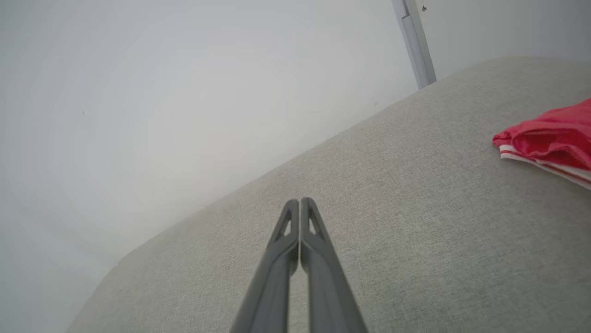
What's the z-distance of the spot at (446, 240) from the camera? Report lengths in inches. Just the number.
7.3

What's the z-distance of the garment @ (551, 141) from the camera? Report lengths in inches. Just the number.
6.4

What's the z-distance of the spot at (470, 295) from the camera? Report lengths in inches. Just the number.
6.0

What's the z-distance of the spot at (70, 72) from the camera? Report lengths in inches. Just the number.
19.1

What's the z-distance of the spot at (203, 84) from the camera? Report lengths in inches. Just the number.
21.4

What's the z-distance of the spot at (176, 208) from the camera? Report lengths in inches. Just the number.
26.0

